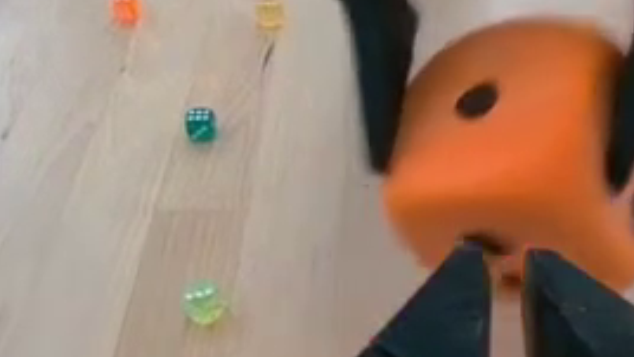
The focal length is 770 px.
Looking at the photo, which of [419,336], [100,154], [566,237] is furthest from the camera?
[100,154]

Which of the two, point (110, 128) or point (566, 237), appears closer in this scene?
point (566, 237)

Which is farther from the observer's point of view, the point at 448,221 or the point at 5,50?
the point at 5,50

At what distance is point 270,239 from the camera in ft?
1.253

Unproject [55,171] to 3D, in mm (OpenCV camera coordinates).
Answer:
(-135, -4, 431)

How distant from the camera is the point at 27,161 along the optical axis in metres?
0.438

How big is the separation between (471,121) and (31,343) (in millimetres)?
225

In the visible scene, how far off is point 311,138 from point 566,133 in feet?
0.731

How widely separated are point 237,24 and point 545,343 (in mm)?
443

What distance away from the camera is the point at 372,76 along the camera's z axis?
26.0 centimetres

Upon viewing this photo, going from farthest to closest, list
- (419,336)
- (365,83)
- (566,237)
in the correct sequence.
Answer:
(365,83)
(566,237)
(419,336)

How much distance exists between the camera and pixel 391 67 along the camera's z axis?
0.849 feet

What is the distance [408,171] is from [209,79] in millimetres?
255

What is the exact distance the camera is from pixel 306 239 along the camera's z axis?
1.245 ft

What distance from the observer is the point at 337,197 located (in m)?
0.397

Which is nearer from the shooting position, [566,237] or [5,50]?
[566,237]

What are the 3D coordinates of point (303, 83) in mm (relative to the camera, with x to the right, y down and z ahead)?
(-6, -56, 462)

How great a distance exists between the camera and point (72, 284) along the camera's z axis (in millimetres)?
376

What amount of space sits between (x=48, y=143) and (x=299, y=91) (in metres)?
0.139

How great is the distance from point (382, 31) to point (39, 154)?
253 millimetres

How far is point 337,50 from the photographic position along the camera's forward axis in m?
0.481

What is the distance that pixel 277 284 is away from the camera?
0.363 m

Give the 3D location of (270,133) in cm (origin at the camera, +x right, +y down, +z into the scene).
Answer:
(-2.4, -2.5, 43.5)
